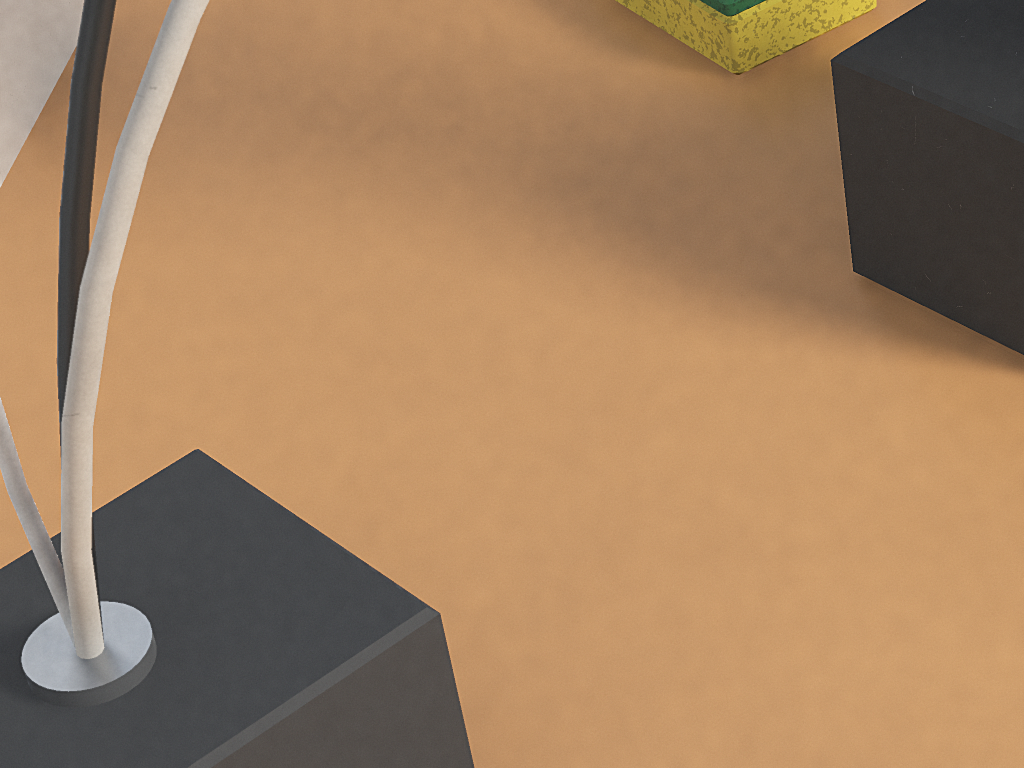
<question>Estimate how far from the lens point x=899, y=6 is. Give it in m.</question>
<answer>1.010 metres</answer>
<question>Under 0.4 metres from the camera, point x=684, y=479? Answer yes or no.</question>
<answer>No</answer>
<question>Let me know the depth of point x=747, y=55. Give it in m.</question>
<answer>0.987 metres</answer>
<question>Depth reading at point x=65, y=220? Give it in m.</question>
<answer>0.636 metres</answer>
